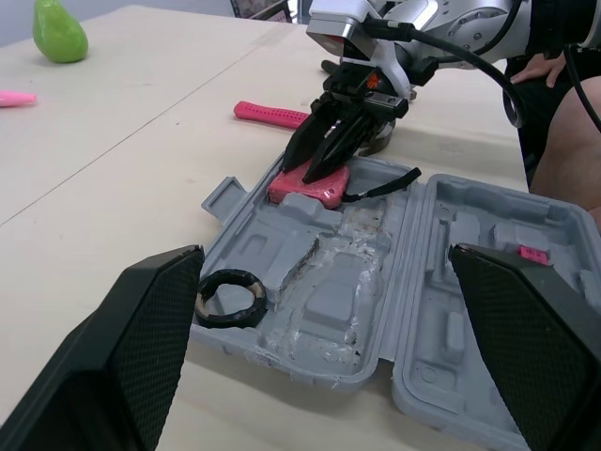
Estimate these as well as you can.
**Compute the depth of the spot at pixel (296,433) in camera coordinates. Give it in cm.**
Maybe 17.2 cm.

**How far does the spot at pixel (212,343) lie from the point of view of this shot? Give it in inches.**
Somewhere near 7.6 in.

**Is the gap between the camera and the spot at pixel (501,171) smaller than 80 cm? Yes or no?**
yes

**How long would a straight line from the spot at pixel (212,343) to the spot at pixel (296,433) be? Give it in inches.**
The distance is about 2.4 in.

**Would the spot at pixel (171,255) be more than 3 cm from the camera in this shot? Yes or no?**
yes

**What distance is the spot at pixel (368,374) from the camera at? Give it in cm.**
Somewhere near 17.7 cm.

